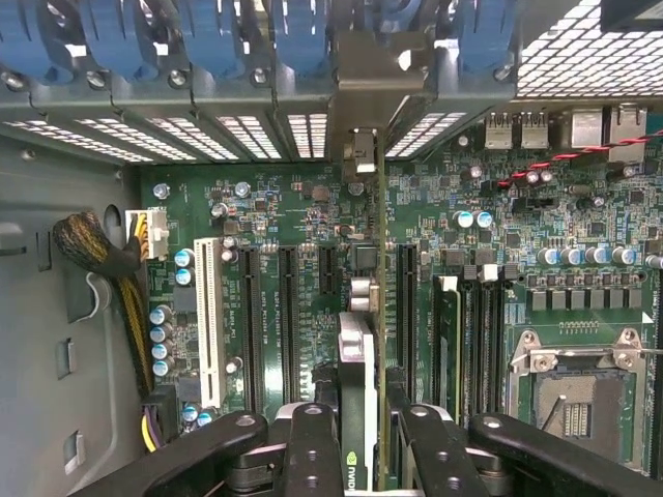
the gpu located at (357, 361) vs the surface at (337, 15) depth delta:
1.5 inches
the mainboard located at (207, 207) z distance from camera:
8.3 inches
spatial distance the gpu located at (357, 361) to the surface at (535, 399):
5.6 inches
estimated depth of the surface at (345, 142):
6.0 inches
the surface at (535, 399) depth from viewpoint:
8.7 inches
